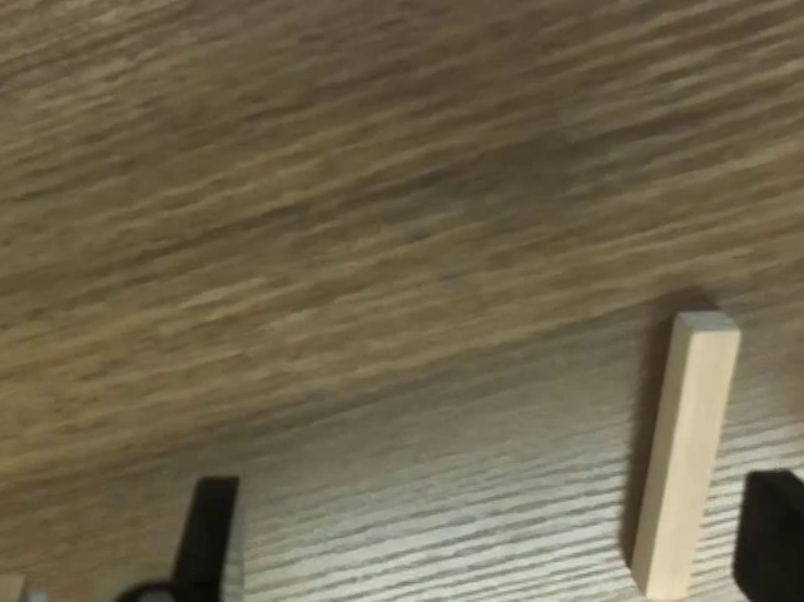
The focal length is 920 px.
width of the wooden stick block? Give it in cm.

1.3 centimeters.

